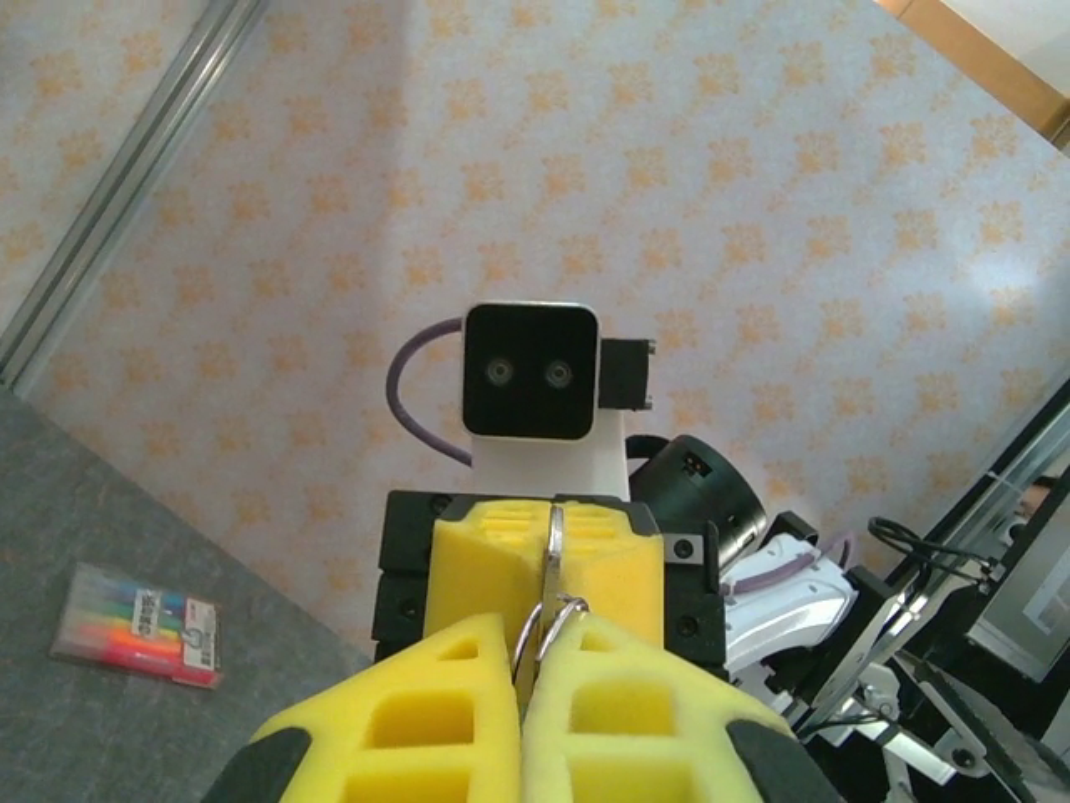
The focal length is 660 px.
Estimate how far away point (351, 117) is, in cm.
76.7
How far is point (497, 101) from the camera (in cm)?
75.7
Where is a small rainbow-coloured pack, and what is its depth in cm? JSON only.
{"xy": [124, 623], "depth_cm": 56.1}
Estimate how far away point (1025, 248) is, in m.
0.74
